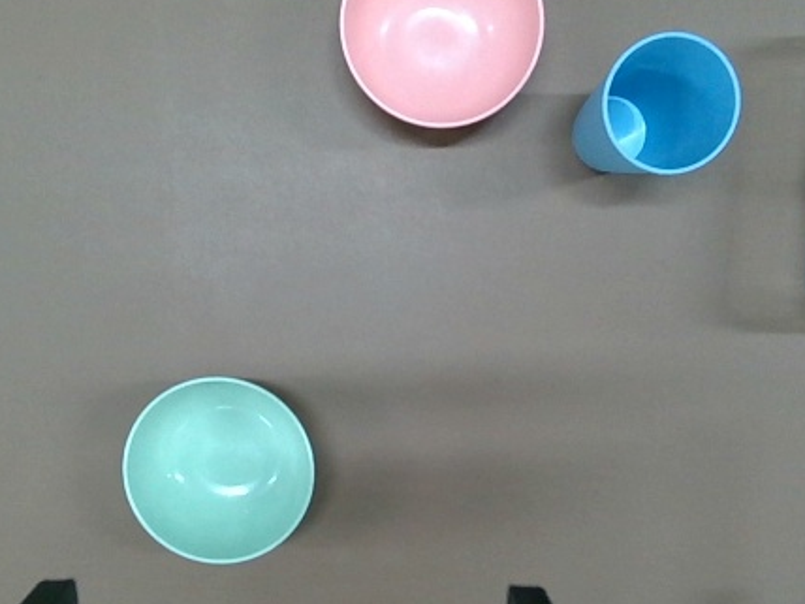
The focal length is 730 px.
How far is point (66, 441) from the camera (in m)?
0.564
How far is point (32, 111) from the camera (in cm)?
53.6
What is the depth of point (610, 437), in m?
0.562
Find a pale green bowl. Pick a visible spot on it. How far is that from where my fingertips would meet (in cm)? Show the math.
Where the fingertips would meet: at (299, 601), depth ≈ 16.4 cm
Pale green bowl: at (219, 456), depth ≈ 55.9 cm
Forward = object depth - fingertip depth = 55.9 - 16.4 = 39.5 cm
Right of the fingertips ≈ -8.7 cm
Down from the fingertips ≈ 3.3 cm
Total distance = √(forward² + right² + down²) = √(39.5² + (-8.7)² + 3.3²) = 40.6 cm
